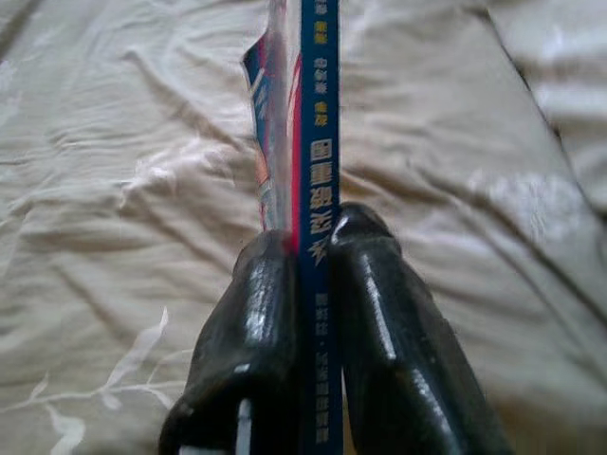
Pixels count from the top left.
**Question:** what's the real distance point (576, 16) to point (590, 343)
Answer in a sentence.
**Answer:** Measured in 3D, the distance from point (576, 16) to point (590, 343) is 24 centimeters.

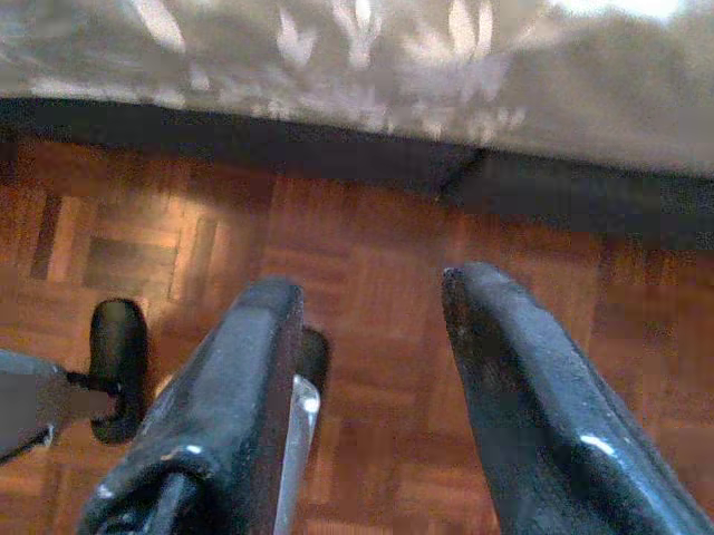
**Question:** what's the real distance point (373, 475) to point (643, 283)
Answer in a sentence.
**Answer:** Measured in 3D, the distance from point (373, 475) to point (643, 283) is 55 centimeters.

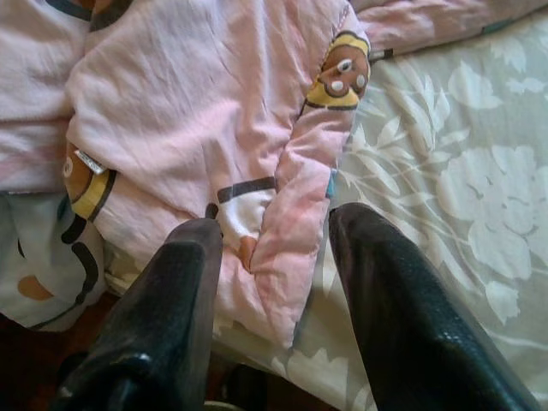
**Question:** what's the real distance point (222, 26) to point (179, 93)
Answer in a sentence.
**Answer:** Measured in 3D, the distance from point (222, 26) to point (179, 93) is 7 centimeters.

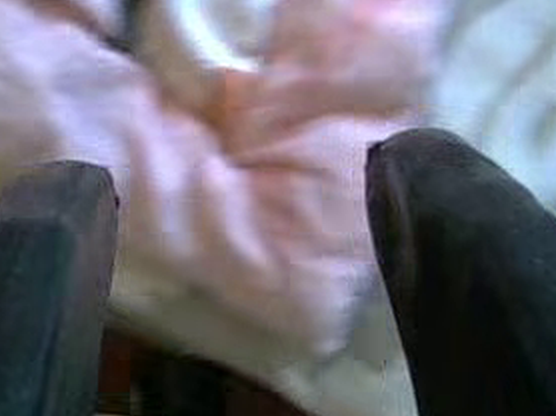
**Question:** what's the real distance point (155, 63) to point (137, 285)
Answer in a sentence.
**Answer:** Measured in 3D, the distance from point (155, 63) to point (137, 285) is 8 centimeters.

